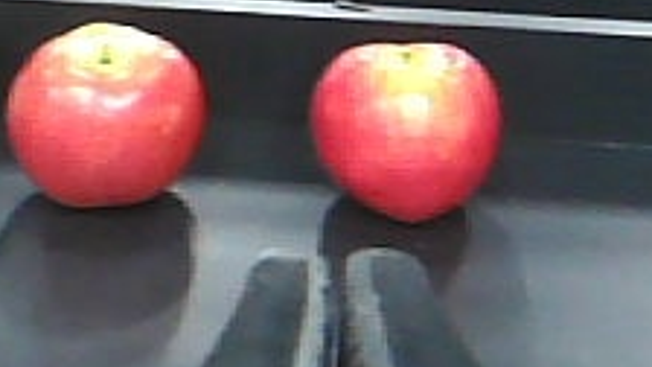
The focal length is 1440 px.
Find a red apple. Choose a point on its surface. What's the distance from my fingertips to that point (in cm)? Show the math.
Where the fingertips would meet: at (335, 361), depth ≈ 12.0 cm
Red apple: at (403, 112), depth ≈ 71.4 cm
Forward = object depth - fingertip depth = 71.4 - 12.0 = 59.4 cm
Right of the fingertips ≈ 3.4 cm
Down from the fingertips ≈ 2.5 cm
Distance = √(forward² + right² + down²) = √(59.4² + 3.4² + 2.5²) = 59.5 cm
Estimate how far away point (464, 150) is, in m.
0.72
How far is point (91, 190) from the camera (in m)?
0.72
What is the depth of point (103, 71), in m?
0.72
